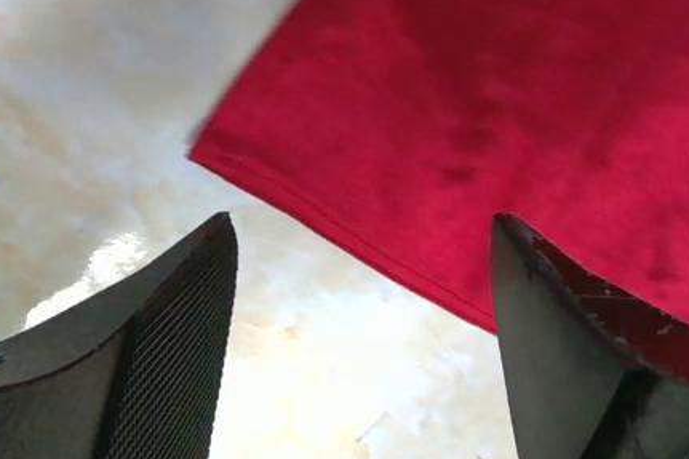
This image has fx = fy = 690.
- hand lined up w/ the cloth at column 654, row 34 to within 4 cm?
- no
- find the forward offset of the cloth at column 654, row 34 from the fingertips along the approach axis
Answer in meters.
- roughly 0.048 m
